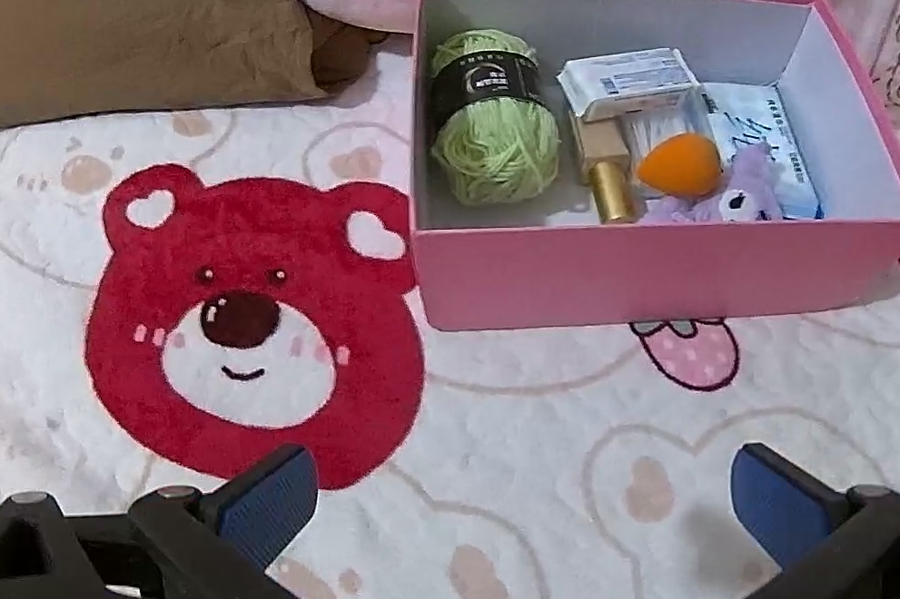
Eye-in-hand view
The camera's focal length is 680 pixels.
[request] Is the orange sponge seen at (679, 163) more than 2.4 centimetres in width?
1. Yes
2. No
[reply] 1
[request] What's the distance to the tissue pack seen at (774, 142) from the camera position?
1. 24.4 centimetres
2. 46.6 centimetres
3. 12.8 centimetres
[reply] 2
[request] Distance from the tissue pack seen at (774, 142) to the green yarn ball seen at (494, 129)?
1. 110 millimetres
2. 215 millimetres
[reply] 2
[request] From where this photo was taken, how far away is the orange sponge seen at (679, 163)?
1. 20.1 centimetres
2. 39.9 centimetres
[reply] 2
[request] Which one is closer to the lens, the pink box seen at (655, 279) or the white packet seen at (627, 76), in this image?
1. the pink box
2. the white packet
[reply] 1
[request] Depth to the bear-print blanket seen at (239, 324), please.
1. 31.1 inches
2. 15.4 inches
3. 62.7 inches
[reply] 2
